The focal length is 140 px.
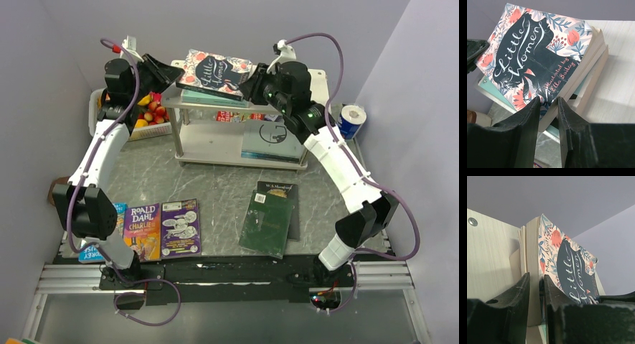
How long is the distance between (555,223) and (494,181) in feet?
1.179

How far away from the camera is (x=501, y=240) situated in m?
0.192

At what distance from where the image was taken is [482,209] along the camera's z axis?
425mm

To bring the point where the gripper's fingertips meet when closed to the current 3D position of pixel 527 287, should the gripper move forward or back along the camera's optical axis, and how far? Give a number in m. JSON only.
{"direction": "back", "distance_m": 0.037}

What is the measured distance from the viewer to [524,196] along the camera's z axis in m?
0.425

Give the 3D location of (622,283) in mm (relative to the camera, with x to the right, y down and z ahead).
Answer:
(387, 127, 755)

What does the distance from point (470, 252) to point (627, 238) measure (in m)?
0.789

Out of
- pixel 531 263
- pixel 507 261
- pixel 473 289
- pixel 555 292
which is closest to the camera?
pixel 555 292

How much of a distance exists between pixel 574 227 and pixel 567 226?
5.6 centimetres

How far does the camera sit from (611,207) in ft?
2.251

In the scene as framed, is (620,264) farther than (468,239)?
Yes

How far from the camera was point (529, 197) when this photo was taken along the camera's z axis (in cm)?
44.0

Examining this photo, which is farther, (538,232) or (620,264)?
(620,264)

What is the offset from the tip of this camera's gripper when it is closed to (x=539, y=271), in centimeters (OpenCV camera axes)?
(0.2, -0.6, 0.0)

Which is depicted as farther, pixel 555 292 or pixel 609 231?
pixel 609 231

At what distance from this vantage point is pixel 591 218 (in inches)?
28.80

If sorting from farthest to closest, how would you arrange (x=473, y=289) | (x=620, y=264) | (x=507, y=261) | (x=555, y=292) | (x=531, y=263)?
(x=620, y=264)
(x=507, y=261)
(x=531, y=263)
(x=473, y=289)
(x=555, y=292)

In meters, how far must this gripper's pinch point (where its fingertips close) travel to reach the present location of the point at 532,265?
0.014

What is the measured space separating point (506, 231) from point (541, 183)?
266 millimetres

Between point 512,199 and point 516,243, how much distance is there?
0.268m

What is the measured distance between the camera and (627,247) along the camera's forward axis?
29.51 inches

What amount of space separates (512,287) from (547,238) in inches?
3.72

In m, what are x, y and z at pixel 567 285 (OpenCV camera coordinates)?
(0.024, 0.036, 0.200)

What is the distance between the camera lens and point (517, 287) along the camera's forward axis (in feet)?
0.332

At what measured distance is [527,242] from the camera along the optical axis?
163mm

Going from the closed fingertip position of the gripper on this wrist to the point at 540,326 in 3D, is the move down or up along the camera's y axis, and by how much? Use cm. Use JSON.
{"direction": "down", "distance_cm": 5.5}

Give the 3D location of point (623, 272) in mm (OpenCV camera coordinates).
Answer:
(389, 67, 756)
